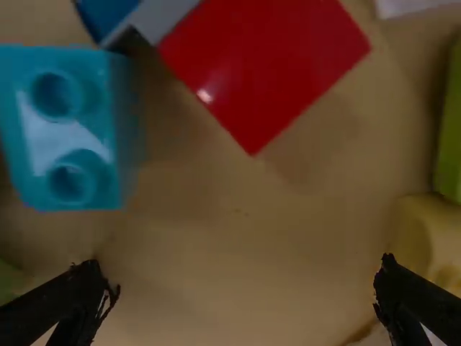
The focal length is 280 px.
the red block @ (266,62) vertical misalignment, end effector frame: Up: 6.8 cm
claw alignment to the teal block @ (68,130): Left: 3.4 cm; up: 5.6 cm
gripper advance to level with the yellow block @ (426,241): 0.7 cm
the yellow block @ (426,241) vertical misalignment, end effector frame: Up: 0.9 cm
